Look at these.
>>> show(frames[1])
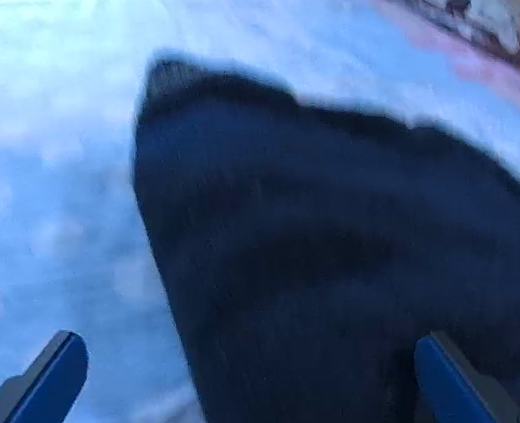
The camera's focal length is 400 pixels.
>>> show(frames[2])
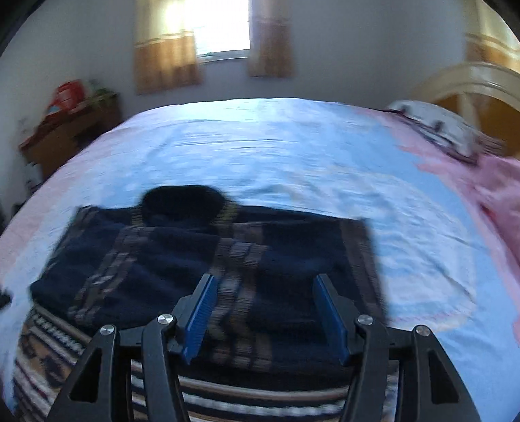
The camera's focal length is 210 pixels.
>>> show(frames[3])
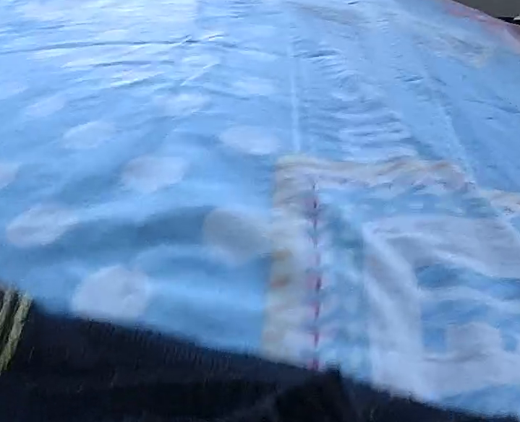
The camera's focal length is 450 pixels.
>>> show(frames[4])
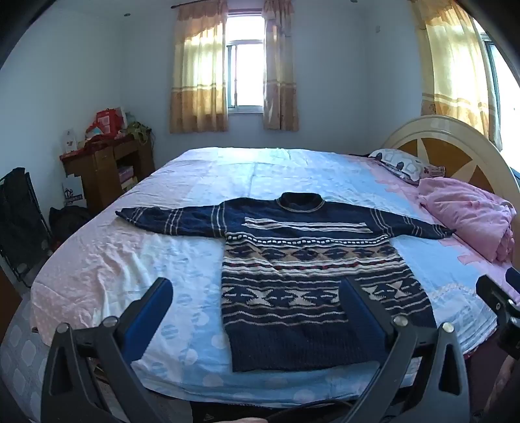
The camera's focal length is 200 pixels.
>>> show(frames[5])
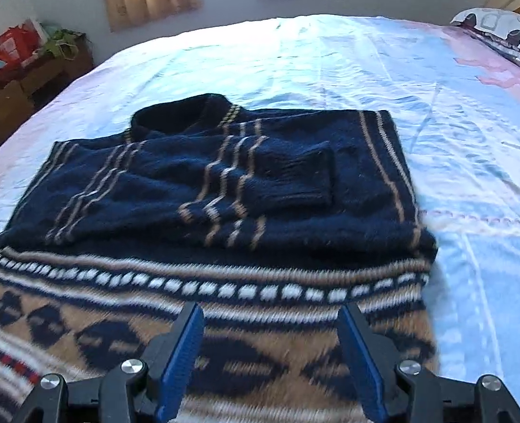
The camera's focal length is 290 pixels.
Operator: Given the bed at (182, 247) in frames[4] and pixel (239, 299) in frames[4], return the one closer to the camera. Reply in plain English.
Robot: Should be pixel (239, 299) in frames[4].
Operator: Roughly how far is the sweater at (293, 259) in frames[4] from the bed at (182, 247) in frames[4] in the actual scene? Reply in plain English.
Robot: That's roughly 0.251 metres.
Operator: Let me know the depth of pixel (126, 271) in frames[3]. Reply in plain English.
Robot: About 0.152 metres from the camera.
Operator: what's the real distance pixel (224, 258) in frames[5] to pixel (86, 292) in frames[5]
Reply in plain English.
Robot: It's about 0.107 metres.
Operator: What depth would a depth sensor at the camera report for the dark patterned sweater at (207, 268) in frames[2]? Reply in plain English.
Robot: Roughly 0.190 metres from the viewpoint.
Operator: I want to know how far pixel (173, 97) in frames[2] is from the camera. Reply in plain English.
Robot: It's roughly 1.615 metres from the lens.
